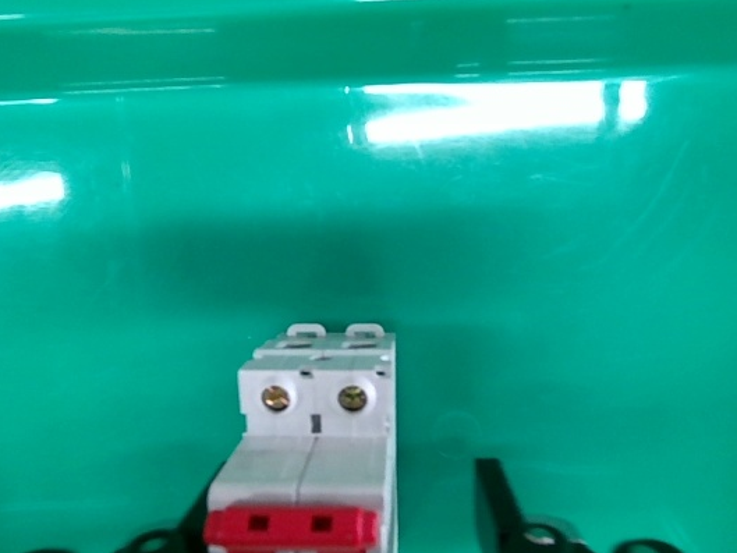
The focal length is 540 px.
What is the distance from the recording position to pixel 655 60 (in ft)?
0.471

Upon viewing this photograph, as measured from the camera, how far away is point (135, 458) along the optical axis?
0.582 ft

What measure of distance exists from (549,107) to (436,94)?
32 millimetres

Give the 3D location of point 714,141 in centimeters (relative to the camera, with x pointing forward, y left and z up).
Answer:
(14.7, -9.8, 3.8)

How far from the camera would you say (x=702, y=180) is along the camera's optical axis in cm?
14.9

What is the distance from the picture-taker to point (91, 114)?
16.0cm

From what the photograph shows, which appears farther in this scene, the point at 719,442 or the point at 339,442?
the point at 719,442

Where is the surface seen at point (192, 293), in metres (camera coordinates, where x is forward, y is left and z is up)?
(0.167, 0.053, -0.005)

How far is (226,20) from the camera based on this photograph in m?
0.135

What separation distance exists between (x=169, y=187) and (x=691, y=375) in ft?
0.547

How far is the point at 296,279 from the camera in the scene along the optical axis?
0.536ft

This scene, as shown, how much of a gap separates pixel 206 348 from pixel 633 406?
0.133 metres

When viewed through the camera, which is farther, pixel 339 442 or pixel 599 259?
pixel 599 259

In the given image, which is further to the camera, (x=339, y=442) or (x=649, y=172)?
(x=649, y=172)

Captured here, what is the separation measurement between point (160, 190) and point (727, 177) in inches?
6.47

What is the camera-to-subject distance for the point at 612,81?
14.7 cm

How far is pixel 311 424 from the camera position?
0.124 meters

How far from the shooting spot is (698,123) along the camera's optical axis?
14.7 centimetres

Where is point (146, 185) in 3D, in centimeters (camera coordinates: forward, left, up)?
(16.2, 6.5, 2.7)

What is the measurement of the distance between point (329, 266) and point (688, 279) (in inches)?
4.19
